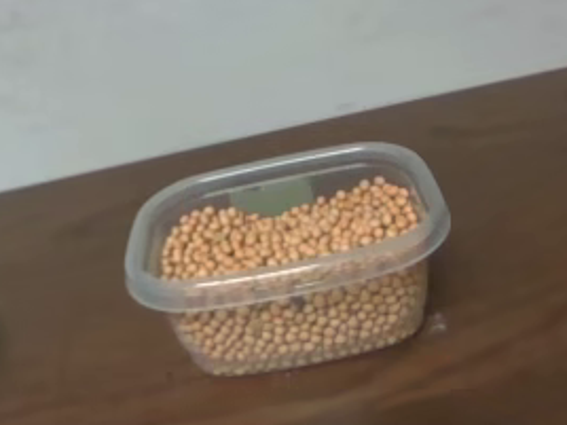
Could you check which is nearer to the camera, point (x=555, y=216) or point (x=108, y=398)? Point (x=108, y=398), by the look of it.
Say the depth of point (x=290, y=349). Roughly 338 mm.
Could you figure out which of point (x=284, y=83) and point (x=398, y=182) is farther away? Point (x=284, y=83) is farther.
